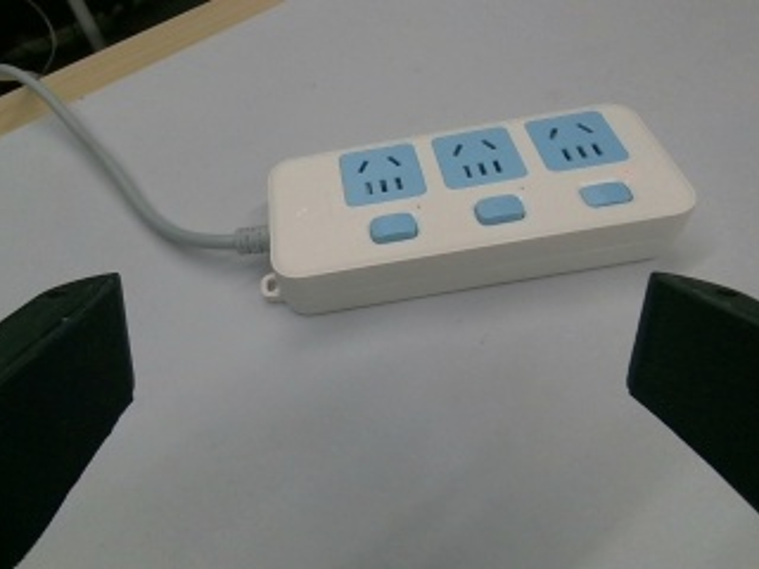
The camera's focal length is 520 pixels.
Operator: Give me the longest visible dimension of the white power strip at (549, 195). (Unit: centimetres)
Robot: approx. 16.5 cm
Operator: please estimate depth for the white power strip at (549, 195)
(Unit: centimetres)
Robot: approx. 20.5 cm
